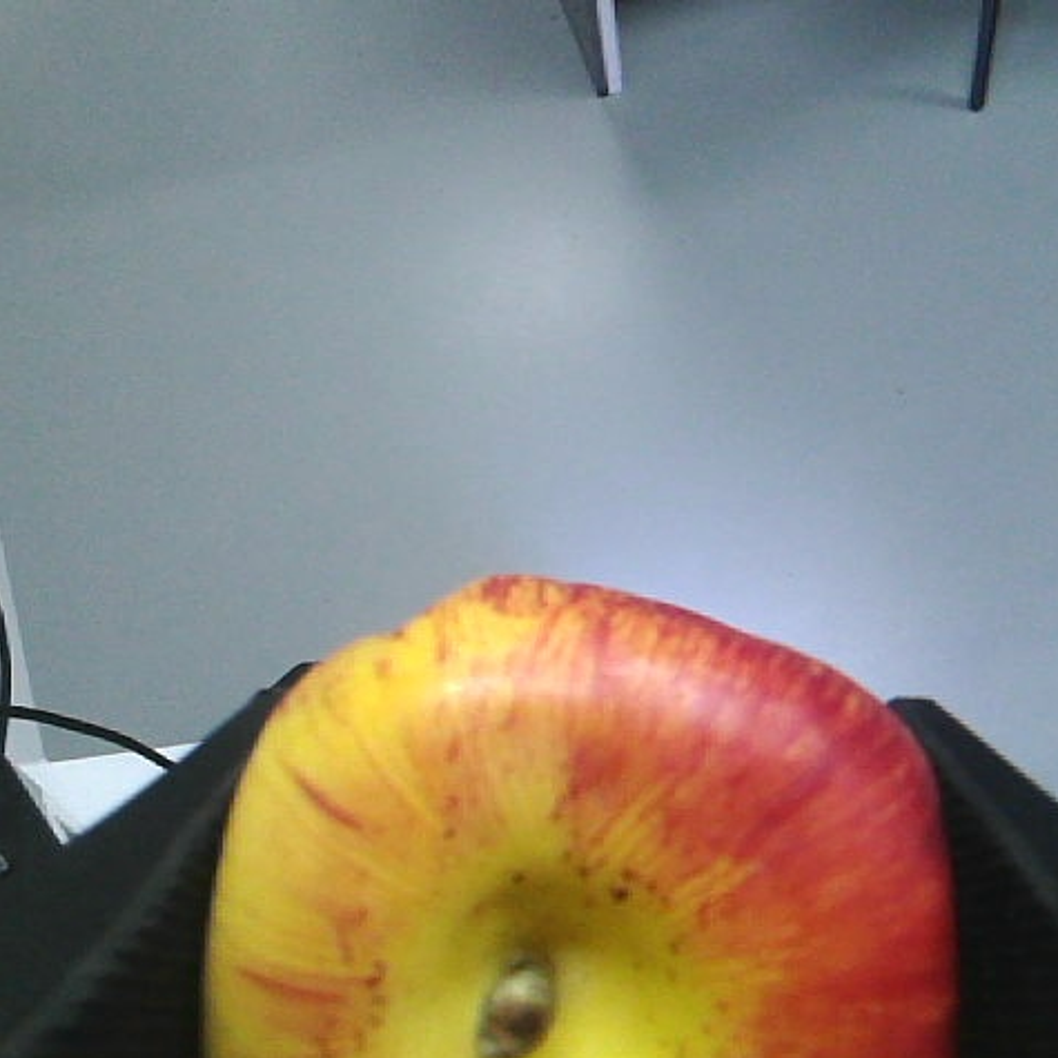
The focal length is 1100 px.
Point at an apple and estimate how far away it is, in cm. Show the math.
Pixel: (571, 825)
Opposite edges: (228, 823), (941, 823)
Span in pixels = 941 − 228 = 713 px
Real span ≈ 6.1 cm
Depth = focal length × real span ÷ span in pixels = 1100 × 6.1 ÷ 713 = 9.4 cm
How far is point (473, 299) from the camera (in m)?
1.42
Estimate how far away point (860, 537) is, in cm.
124.6
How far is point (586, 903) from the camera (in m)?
0.09
